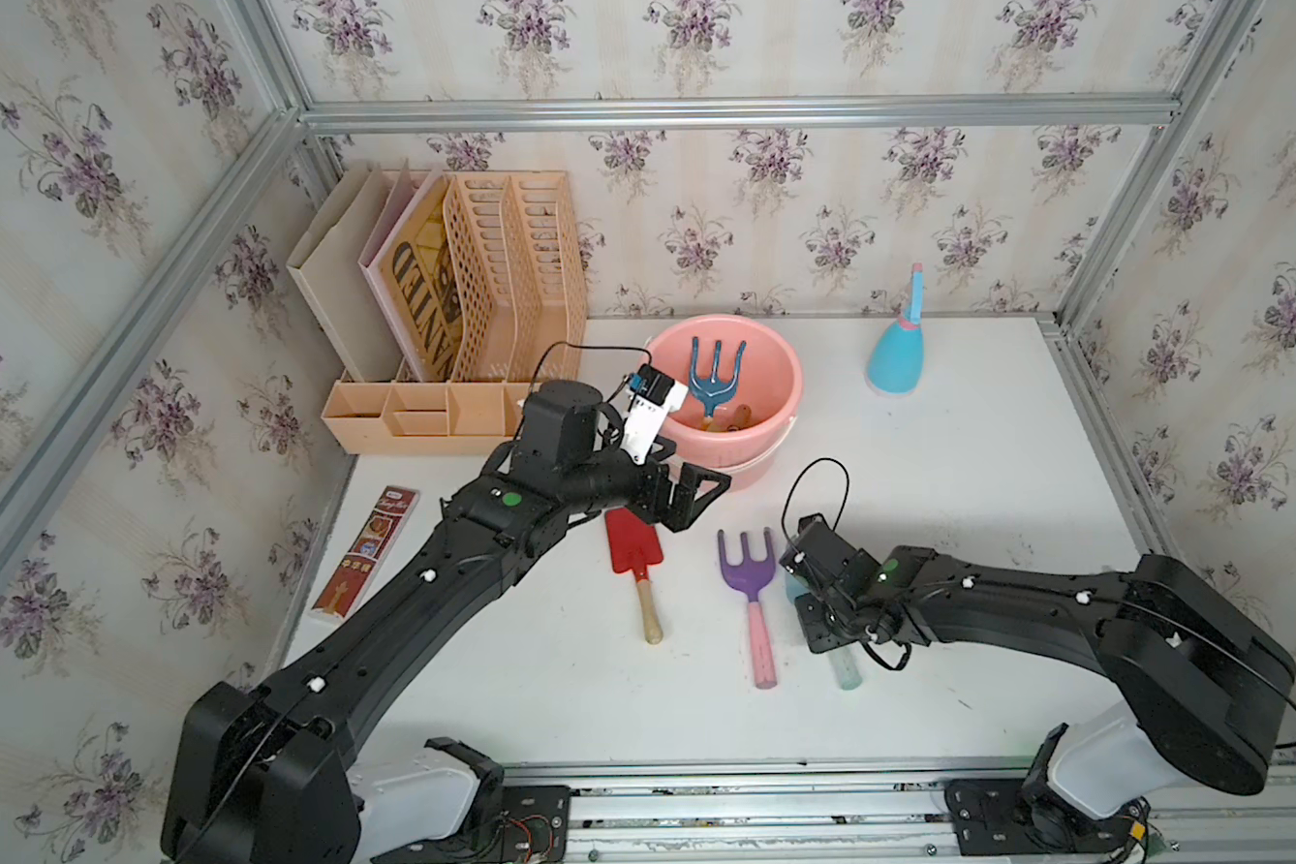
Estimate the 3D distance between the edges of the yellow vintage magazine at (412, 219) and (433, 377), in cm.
22.6
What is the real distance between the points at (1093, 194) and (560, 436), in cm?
92.3
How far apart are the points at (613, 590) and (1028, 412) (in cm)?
69.1
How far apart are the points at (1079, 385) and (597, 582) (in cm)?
83.7
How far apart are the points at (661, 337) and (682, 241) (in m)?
0.268
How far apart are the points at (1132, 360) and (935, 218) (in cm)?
38.7
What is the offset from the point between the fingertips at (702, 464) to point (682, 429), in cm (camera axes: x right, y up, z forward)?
-2.6, 3.3, 8.7
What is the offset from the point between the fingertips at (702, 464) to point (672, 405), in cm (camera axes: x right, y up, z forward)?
-2.9, 6.7, -7.7
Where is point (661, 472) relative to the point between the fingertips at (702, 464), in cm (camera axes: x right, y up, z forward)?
-3.9, 0.4, -10.3
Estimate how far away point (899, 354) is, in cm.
109.8
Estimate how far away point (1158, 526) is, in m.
1.035
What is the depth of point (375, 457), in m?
1.056
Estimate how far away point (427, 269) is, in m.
0.984
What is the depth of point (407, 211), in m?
0.935
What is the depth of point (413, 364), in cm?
99.1
